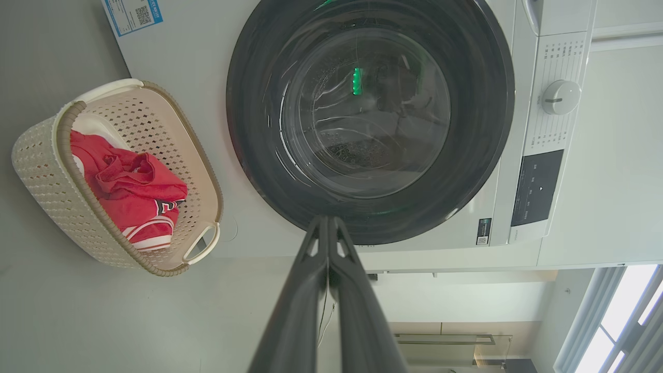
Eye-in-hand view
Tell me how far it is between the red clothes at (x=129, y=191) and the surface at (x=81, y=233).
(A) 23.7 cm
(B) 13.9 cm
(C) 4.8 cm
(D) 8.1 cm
(D) 8.1 cm
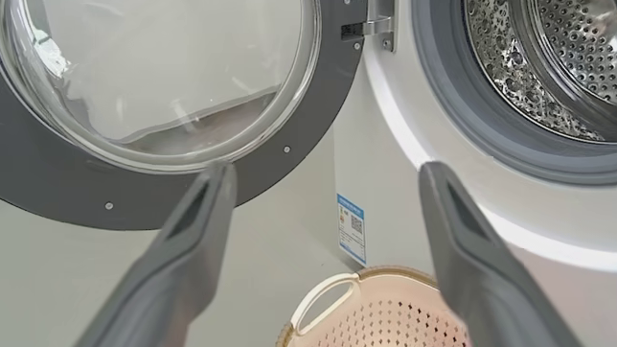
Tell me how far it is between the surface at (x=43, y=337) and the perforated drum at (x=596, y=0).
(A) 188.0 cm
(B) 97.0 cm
(B) 97.0 cm
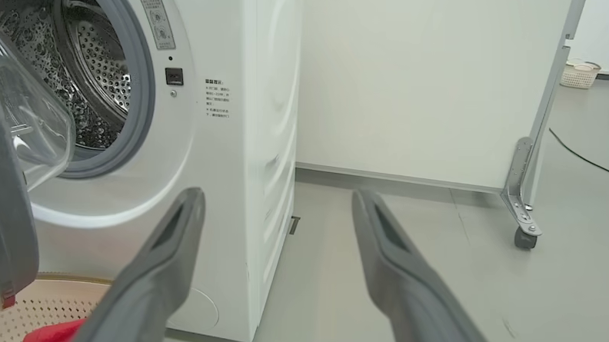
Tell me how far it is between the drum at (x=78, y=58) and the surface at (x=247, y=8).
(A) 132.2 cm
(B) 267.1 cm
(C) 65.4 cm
(C) 65.4 cm
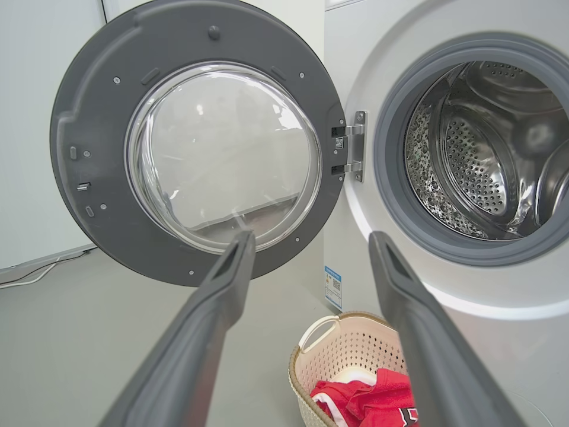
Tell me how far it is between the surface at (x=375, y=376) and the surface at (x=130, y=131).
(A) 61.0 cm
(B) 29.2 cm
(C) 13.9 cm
(A) 61.0 cm
